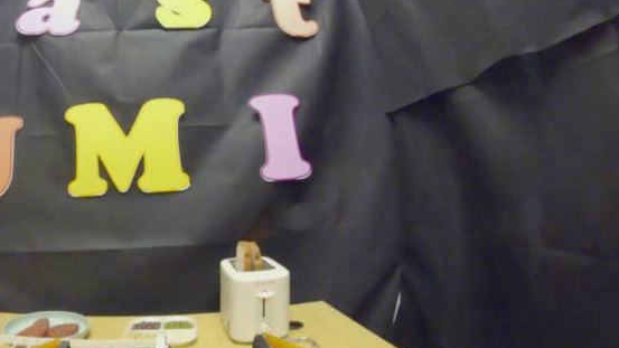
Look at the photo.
How far back from the lens is the white toaster at [254, 298]? No need to be exact.
67 cm
I need the depth offset of the spot at pixel [296, 298] relative to the spot at pixel [444, 330], please. No need to be exact.
15 cm
Can you measure the white toaster at [254, 298] to the spot at pixel [167, 252]? No need to be exact.
40 cm
31 cm — is the spot at pixel [250, 338] closer than that to the camera? Write 1 for yes and 0 for no.
0
Looking at this photo, what's the depth of the spot at pixel [99, 212]? No need to be exact.
87 cm
What's the z-distance of the spot at pixel [36, 90] from the camera? No need to be exact.
83 cm
Determine whether the spot at pixel [167, 252] is located at a distance greater than 47 cm from the camera. Write 1 for yes and 0 for no.
1
How far away from the viewer does the spot at pixel [450, 242] sit? No need to be exact.
99 cm
